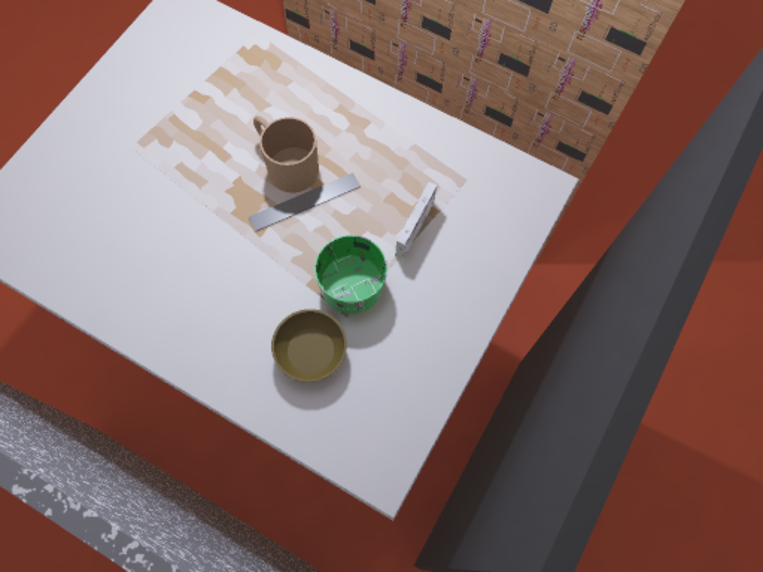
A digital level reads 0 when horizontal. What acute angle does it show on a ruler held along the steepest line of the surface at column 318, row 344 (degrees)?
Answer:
0°.
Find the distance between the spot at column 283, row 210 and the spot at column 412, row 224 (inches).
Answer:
7.9 inches.
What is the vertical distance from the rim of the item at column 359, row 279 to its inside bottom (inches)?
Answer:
2.3 inches.
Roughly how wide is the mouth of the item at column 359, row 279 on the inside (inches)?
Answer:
3.8 inches.
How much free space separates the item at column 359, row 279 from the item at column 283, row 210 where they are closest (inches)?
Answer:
3.6 inches.
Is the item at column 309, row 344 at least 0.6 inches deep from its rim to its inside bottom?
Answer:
Yes.
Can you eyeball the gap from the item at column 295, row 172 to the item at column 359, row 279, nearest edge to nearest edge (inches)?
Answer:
4.7 inches.
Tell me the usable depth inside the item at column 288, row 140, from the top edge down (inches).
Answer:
3.0 inches.
